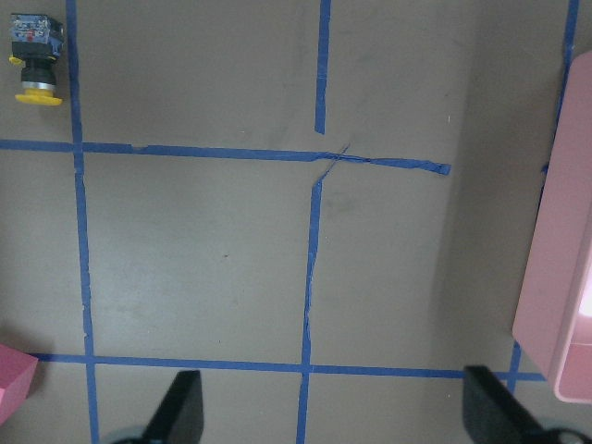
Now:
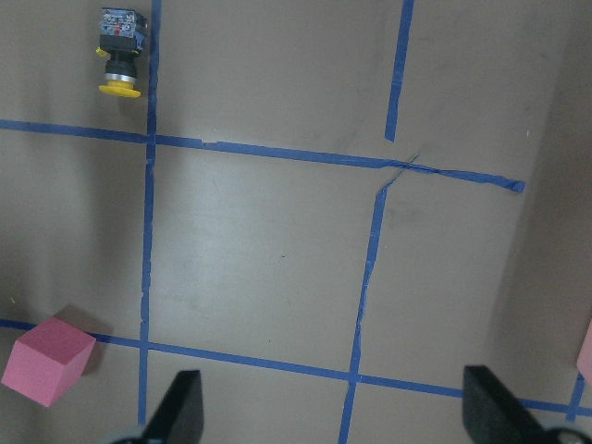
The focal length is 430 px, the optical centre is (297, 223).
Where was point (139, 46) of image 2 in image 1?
[55, 52]
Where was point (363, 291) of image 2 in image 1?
[308, 283]
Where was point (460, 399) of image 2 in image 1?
[409, 378]
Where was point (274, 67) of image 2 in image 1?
[199, 67]
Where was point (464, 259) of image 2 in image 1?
[401, 243]
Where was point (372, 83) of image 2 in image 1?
[298, 78]
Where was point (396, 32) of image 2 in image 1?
[316, 27]
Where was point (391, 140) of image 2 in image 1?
[321, 132]
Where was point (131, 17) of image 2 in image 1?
[44, 22]
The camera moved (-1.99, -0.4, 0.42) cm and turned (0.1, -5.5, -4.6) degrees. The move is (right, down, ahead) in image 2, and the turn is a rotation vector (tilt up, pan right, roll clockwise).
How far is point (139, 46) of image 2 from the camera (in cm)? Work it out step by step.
Same point in image 1: (55, 52)
Lens distortion: small
Corrected for the turn = (55, 52) rotated by (-0.1, 5.5, 4.6) degrees = (120, 44)
Parallax in x = 120 - 139 = -19 px
Pixels from centre = 120 - 297 = -177 px
Depth = (focal length * move right - pixels from centre * move ahead) / parallax = (430 * (-1.99) - (-177) * 0.42) / (-19) = (-855.7 - (-74.34)) / (-19) = -781.36 / (-19) = 41.1 cm
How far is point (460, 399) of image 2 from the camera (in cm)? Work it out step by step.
Same point in image 1: (409, 378)
Lens distortion: small
Corrected for the turn = (409, 378) rotated by (-0.1, 5.5, 4.6) degrees = (441, 394)
Parallax in x = 441 - 460 = -19 px
Pixels from centre = 441 - 297 = 144 px
Depth = (focal length * move right - pixels from centre * move ahead) / parallax = (430 * (-1.99) - 144 * 0.42) / (-19) = (-855.7 - 60.48) / (-19) = -916.18 / (-19) = 48.2 cm
